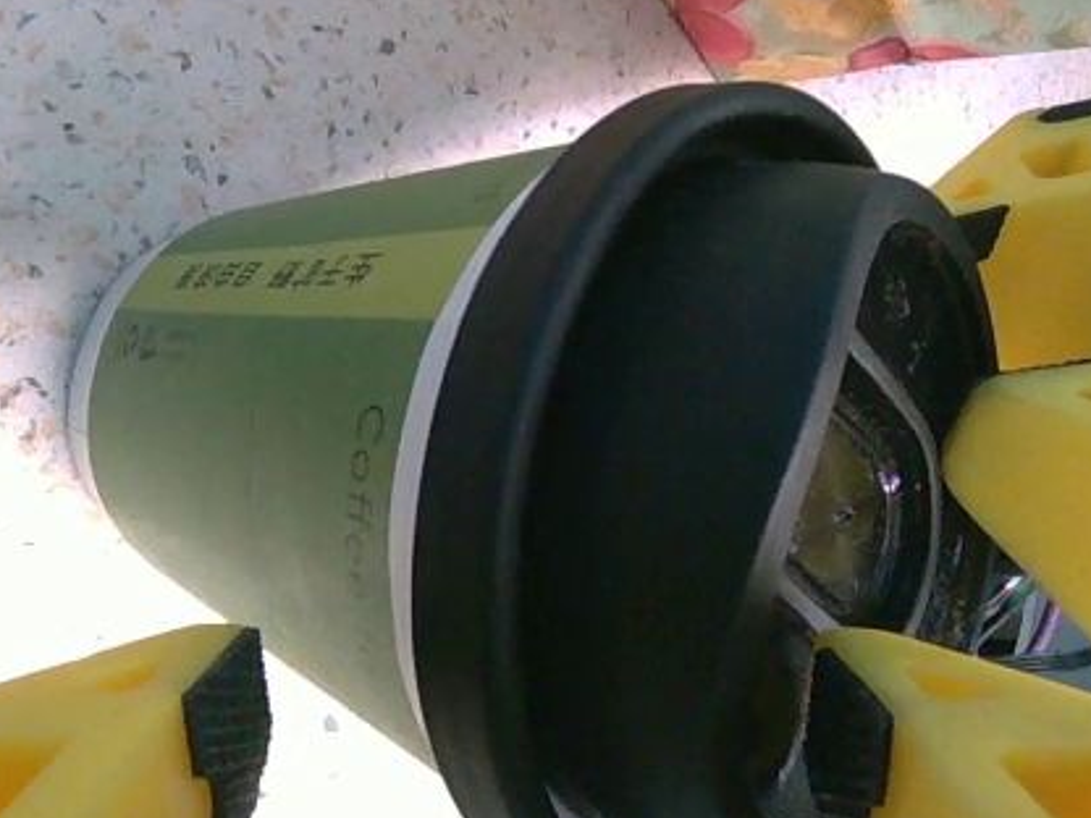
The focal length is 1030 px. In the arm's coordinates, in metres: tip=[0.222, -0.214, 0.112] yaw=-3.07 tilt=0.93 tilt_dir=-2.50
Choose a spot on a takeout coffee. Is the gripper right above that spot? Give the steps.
Takeout coffee: pixel (310, 436)
Spot straight below the gripper: (530, 677)
Offset right in the image: about -0.006 m
Offset up in the image: about 0.019 m
Image right, in the arm's axes = (cos(yaw), sin(yaw)) = (cos(-3.07), sin(-3.07)) = (-0.997, -0.072)
Image up, in the arm's axes = (-sin(yaw), cos(yaw)) = (0.072, -0.997)
Move = offset right * image right + offset up * image up = -0.006 * (-0.997, -0.072) + 0.019 * (0.072, -0.997) = (0.007, -0.019) m
New position = tip + move = (0.222, -0.214) + (0.007, -0.019) = (0.229, -0.233) m
Length of the move = sqrt(0.007^2 + (-0.019)^2) = 0.02025 m
Lined up (within 0.02 m)? 0.02025 >= 0.02, so no
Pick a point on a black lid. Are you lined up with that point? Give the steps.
Black lid: pixel (675, 515)
Spot straight below the gripper: (530, 677)
Offset right in the image: about 0.000 m
Offset up in the image: about 0.017 m
Image right, in the arm's axes = (cos(yaw), sin(yaw)) = (cos(-3.07), sin(-3.07)) = (-0.997, -0.072)
Image up, in the arm's axes = (-sin(yaw), cos(yaw)) = (0.072, -0.997)
Move = offset right * image right + offset up * image up = 0.000 * (-0.997, -0.072) + 0.017 * (0.072, -0.997) = (0.001, -0.017) m
New position = tip + move = (0.222, -0.214) + (0.001, -0.017) = (0.223, -0.231) m
Length of the move = sqrt(0.001^2 + (-0.017)^2) = 0.017 m
Lined up (within 0.02 m)? 0.017 < 0.02, so yes
